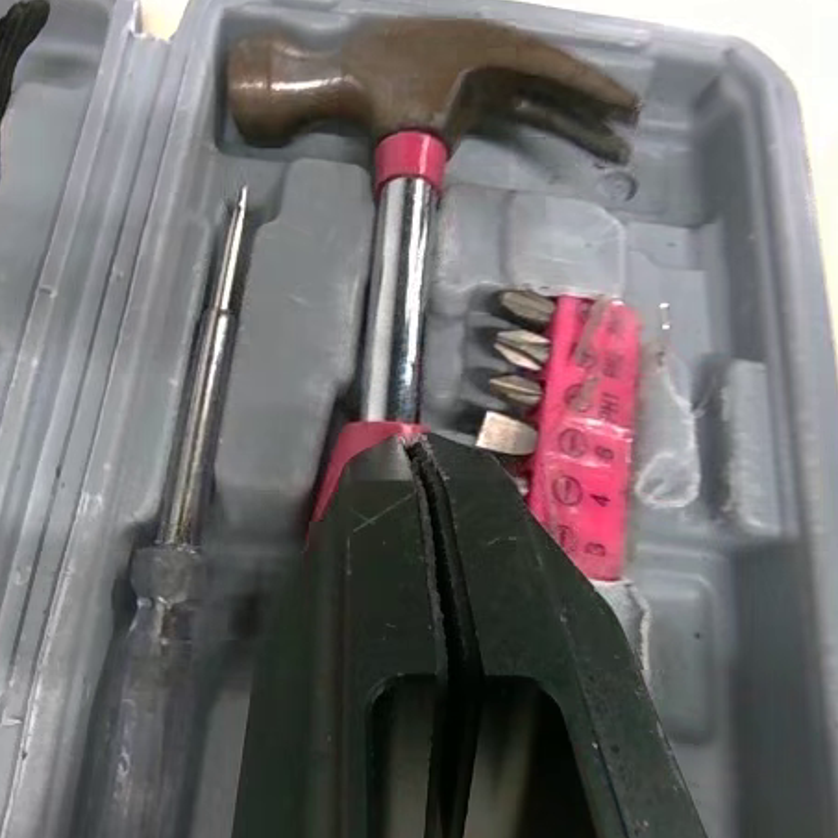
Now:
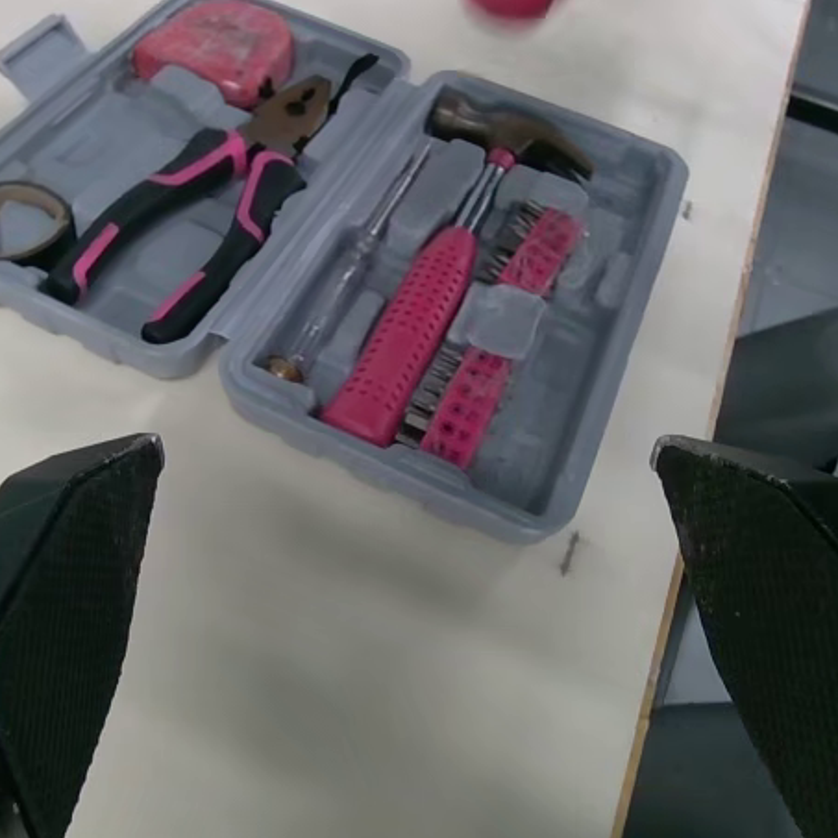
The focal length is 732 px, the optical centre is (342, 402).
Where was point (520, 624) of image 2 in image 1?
out of view
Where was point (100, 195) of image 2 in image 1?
out of view
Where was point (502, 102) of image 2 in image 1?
[359, 16]
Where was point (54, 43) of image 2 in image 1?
out of view
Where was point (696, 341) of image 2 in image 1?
out of view
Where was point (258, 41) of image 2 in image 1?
out of view
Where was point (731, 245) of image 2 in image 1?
out of view
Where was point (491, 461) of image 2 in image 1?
out of view
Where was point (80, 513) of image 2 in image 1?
on the gripper
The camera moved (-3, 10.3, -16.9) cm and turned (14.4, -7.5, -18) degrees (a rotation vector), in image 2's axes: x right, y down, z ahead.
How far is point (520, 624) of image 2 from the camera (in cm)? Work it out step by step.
In image 1: out of view, so can't triangulate
Depth: about 21.0 cm
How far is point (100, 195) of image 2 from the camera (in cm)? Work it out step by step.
In image 1: out of view, so can't triangulate
Depth: about 27.0 cm
